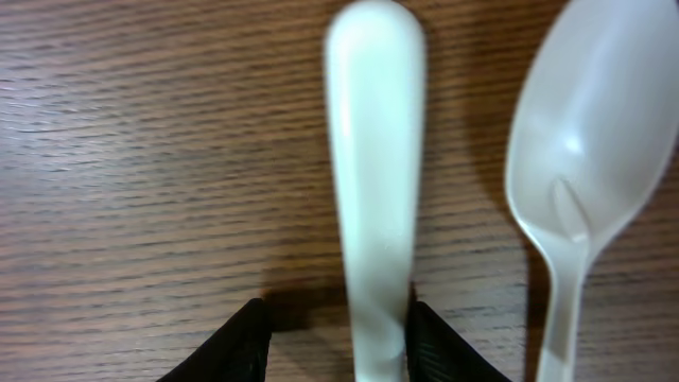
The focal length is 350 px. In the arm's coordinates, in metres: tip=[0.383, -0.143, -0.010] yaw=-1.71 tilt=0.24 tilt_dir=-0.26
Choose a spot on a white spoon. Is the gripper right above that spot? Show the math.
White spoon: pixel (597, 117)
Spot straight below the gripper: (335, 309)
Gap right in the picture ≈ 0.061 m
Gap up in the picture ≈ 0.054 m
Picture right, in the arm's axes = (cos(yaw), sin(yaw)) = (cos(-1.71), sin(-1.71)) = (-0.139, -0.990)
Picture up, in the arm's axes = (-sin(yaw), cos(yaw)) = (0.990, -0.139)
Move = gap right × picture right + gap up × picture up = 0.061 × (-0.139, -0.990) + 0.054 × (0.990, -0.139) = (0.045, -0.068) m
Target = tip + move = (0.383, -0.143) + (0.045, -0.068) = (0.428, -0.211) m
Distance to move = √(0.045² + (-0.068)²) = 0.082 m
Lined up (within 0.02 m)? 0.082 ≥ 0.02, so no
